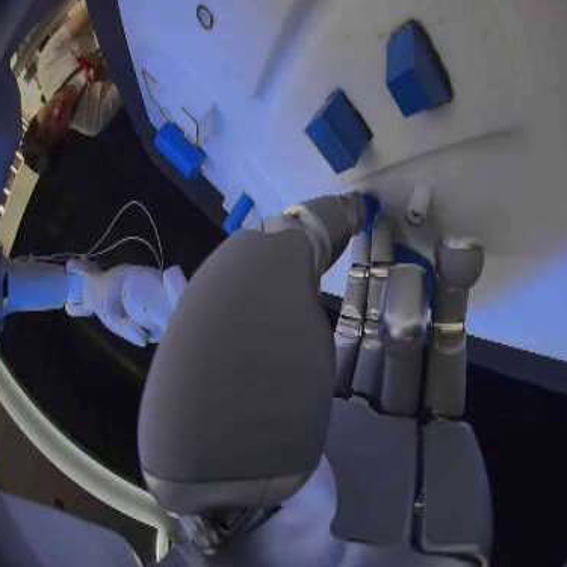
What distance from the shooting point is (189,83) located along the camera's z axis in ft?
0.367

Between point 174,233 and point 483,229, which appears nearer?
point 483,229

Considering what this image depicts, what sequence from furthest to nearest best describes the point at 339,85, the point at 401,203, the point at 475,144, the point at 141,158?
the point at 141,158
the point at 401,203
the point at 339,85
the point at 475,144

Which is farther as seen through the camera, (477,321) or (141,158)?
(141,158)

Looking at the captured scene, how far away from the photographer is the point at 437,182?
66 mm

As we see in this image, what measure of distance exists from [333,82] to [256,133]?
73 millimetres

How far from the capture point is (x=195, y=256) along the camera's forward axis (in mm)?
562

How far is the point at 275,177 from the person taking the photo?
5.88 inches

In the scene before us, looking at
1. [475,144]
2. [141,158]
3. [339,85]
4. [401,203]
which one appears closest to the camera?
[475,144]

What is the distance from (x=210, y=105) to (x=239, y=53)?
60 millimetres

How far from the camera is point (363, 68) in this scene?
0.173 ft

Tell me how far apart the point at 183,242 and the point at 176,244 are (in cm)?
2.2

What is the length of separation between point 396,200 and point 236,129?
0.118 meters

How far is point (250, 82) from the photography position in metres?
0.087

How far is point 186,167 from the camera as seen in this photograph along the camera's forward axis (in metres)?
0.198

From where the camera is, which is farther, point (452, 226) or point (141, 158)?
point (141, 158)

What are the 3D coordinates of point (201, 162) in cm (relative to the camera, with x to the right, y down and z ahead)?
(-10.1, -11.5, 22.3)

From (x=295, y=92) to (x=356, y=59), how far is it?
0.036m

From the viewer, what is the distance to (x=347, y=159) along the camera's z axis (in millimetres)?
68

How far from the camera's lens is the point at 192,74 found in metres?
0.104

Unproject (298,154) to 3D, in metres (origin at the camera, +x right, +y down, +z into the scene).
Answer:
(0.008, -0.062, 0.114)

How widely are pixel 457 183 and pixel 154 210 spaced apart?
2.055 ft

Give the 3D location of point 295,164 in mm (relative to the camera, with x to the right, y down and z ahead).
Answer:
(7, -61, 122)
